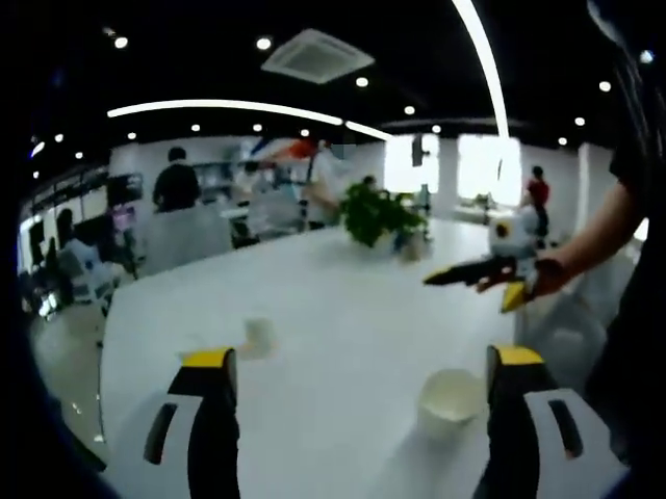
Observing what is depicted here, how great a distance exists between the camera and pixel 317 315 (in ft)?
1.691

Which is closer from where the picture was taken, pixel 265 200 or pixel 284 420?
pixel 284 420

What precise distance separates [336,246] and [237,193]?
4232 mm

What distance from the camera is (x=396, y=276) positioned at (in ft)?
2.442

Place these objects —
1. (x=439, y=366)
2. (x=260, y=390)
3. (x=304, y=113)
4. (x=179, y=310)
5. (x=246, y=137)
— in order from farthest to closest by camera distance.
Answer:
(x=246, y=137) → (x=304, y=113) → (x=179, y=310) → (x=439, y=366) → (x=260, y=390)

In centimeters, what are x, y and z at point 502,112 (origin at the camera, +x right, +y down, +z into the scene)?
(253.3, -250.2, 263.6)

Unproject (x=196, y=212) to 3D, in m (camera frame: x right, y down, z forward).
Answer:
(-0.800, -0.217, 0.876)

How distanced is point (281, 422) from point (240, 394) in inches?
3.51

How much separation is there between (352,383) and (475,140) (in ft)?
18.112

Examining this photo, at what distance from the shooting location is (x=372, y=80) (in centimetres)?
278.4

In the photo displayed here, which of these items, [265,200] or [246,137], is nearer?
[265,200]

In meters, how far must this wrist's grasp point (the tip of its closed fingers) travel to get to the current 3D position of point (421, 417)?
0.150

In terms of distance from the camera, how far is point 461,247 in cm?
107.9

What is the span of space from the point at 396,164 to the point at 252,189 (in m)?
3.599

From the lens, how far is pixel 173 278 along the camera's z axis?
2.211ft

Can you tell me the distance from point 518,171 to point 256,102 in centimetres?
534.6

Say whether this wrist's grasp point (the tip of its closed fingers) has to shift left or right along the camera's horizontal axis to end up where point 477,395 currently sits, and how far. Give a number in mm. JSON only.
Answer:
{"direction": "right", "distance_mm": 131}

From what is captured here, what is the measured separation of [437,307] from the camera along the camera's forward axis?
1.794 feet

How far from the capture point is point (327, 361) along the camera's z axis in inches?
14.62

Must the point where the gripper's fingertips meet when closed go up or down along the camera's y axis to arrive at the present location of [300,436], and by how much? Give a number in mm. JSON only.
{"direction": "down", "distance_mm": 193}

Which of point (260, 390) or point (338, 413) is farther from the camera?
point (260, 390)

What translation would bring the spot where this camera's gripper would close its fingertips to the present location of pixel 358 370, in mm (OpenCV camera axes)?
(5, 149, 226)

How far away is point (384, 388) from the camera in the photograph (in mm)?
310

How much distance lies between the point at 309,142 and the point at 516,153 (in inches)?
203.70

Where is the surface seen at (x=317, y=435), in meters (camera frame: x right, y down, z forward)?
(-0.053, 0.242, 0.224)

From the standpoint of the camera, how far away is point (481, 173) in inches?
166.43

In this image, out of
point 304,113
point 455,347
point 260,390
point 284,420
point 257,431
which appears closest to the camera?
point 257,431
